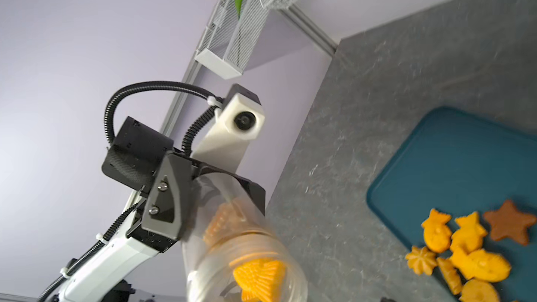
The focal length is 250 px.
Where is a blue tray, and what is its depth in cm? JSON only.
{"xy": [465, 163], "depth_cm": 39.4}
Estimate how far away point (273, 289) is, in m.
0.13
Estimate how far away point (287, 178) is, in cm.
80.6
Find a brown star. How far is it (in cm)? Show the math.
Location: (510, 222)
Edges: (501, 239), (514, 206)
Apparent span = √((514 − 501)² + (239 − 206)²) = 35 px
Physical span ≈ 4.3 cm
Depth = focal length × physical span / apparent span = 250 × 4.3 / 35 = 30.7 cm
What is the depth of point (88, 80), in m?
0.61
